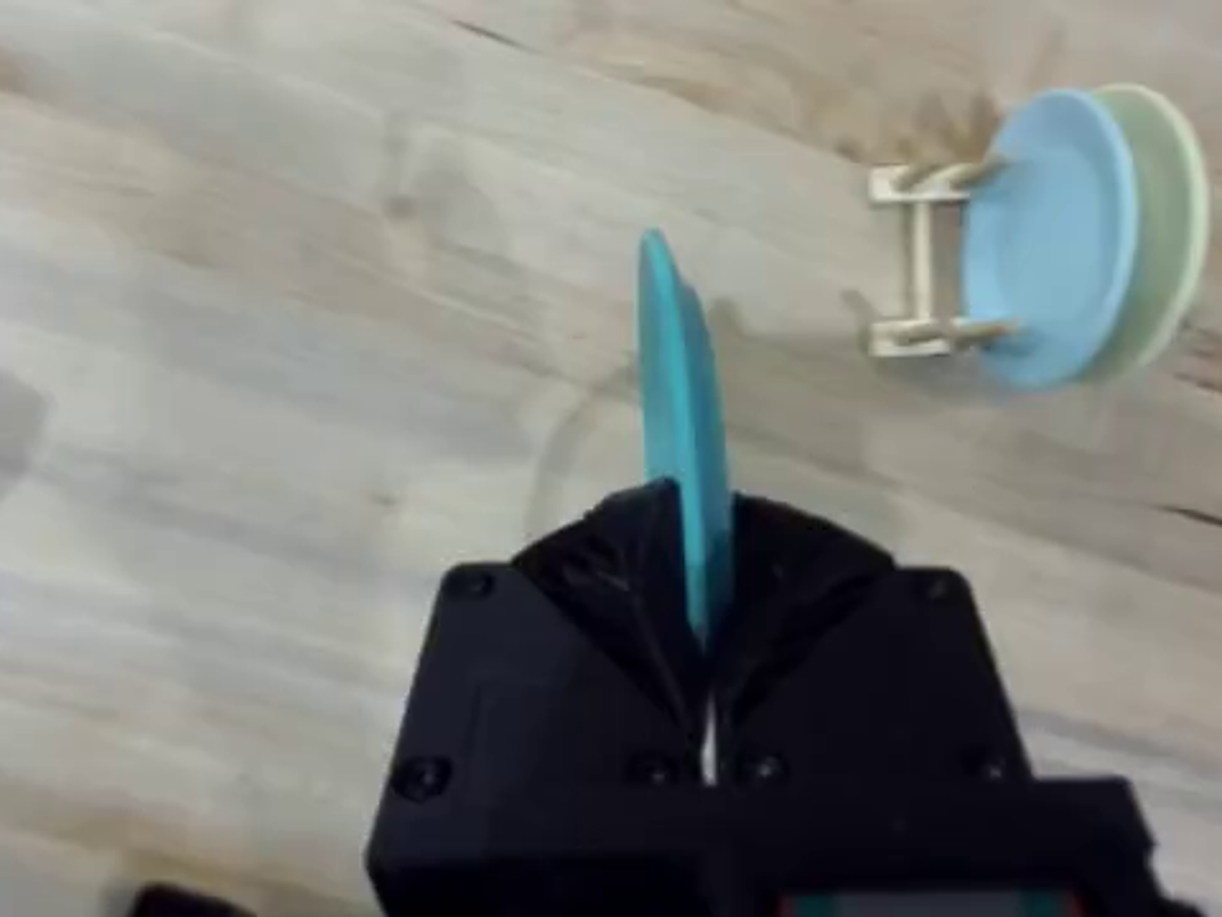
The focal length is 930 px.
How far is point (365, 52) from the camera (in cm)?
40.5
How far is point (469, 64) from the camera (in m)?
0.41
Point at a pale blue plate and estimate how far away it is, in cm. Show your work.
Pixel: (1050, 220)
Opposite edges: (1028, 389), (1070, 91)
Size in pixels = √((1070 − 1028)² + (389 − 91)²) = 301 px
Actual size ≈ 11.1 cm
Depth = focal length × actual size ÷ size in pixels = 930 × 11.1 ÷ 301 = 34.3 cm
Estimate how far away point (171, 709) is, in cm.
41.9
